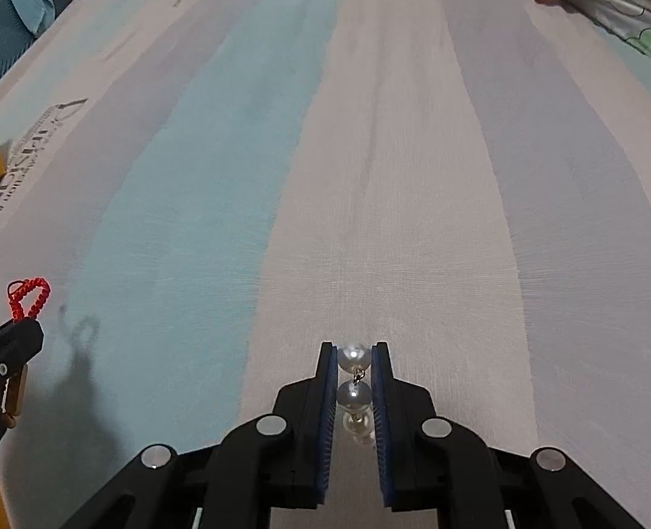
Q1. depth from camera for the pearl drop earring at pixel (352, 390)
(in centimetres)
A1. Maybe 11.3 centimetres.

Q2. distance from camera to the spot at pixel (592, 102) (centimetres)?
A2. 29.6 centimetres.

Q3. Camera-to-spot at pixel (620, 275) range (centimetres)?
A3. 18.8 centimetres from the camera.

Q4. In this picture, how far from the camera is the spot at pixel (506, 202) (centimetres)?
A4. About 22.8 centimetres from the camera.

